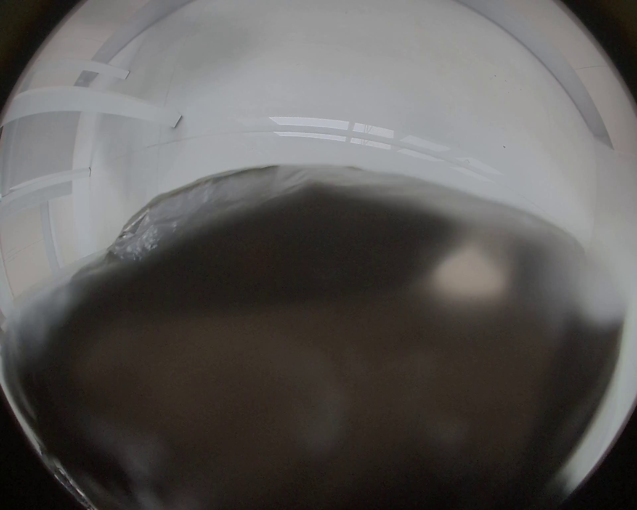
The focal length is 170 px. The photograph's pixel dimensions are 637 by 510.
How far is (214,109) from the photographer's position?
7.49 inches

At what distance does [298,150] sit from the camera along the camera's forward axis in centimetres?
26.3
